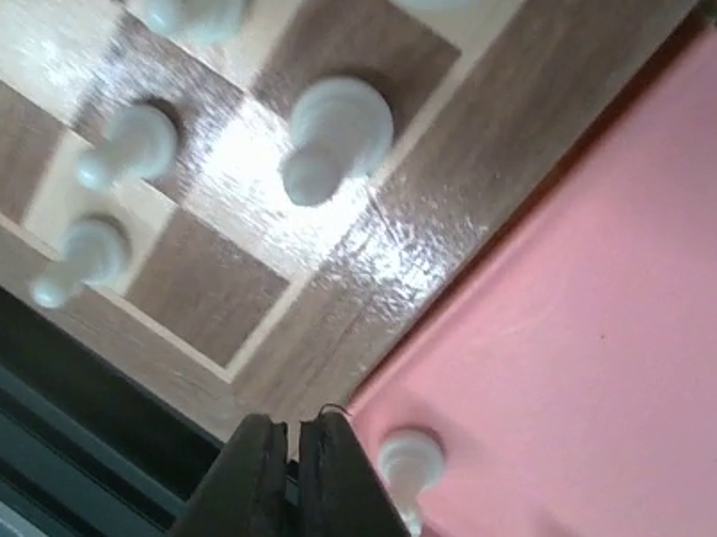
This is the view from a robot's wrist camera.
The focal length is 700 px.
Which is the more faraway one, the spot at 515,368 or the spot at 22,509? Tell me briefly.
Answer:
Probably the spot at 22,509.
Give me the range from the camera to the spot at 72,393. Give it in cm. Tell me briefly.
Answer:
The spot at 72,393 sits about 22.5 cm away.
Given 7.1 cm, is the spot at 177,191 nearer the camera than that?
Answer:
no
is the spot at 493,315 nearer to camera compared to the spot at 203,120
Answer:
no
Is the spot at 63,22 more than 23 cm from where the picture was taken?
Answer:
no
